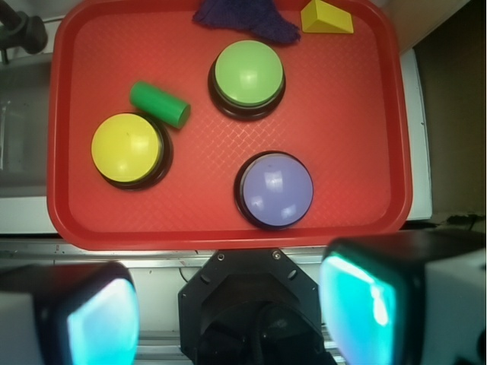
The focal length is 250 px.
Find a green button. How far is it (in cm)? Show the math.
Location: (249, 72)
Edge pixels: (215, 73), (282, 73)
Apparent size = 282 - 215 = 67 px
True size ≈ 7.0 cm
Depth = focal length × true size / apparent size = 250 × 7.0 / 67 = 26.1 cm
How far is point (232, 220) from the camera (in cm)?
28.0
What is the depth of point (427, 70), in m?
0.29
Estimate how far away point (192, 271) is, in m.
0.28
